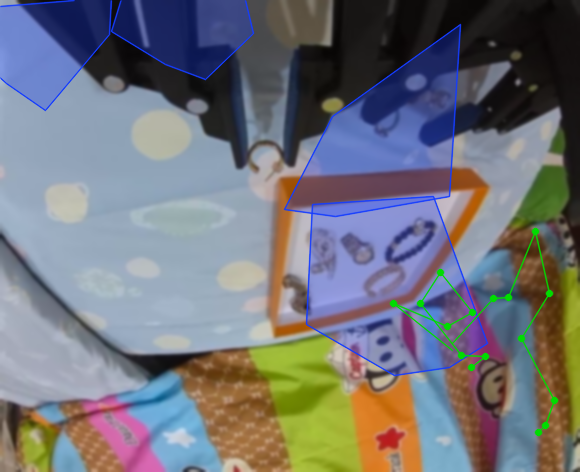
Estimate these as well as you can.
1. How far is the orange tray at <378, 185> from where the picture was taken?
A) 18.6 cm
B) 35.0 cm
A) 18.6 cm
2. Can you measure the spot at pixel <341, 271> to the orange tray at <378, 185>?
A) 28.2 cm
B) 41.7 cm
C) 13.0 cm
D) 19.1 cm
C) 13.0 cm
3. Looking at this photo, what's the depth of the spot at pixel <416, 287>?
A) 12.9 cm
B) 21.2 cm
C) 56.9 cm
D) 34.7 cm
D) 34.7 cm
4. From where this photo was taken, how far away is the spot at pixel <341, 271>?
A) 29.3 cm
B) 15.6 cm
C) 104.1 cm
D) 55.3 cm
A) 29.3 cm
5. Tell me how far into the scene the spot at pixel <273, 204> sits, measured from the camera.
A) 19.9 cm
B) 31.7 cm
A) 19.9 cm
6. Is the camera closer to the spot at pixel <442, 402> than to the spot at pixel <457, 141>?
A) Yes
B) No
B) No
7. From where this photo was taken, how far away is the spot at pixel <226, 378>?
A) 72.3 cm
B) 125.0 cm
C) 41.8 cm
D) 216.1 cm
C) 41.8 cm
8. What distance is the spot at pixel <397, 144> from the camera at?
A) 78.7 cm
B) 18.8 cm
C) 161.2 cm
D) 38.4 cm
B) 18.8 cm
